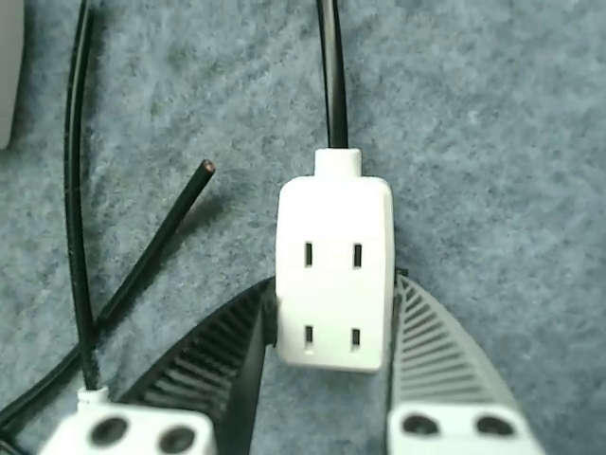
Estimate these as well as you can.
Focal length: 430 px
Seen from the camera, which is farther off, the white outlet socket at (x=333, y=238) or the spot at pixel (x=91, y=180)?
The spot at pixel (x=91, y=180).

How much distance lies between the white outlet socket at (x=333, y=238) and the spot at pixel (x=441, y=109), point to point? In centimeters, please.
4.6 cm.

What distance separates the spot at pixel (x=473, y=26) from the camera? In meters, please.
0.111 m.

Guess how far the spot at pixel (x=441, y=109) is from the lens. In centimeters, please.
11.4 cm.

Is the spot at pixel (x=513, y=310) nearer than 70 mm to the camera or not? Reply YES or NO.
NO.

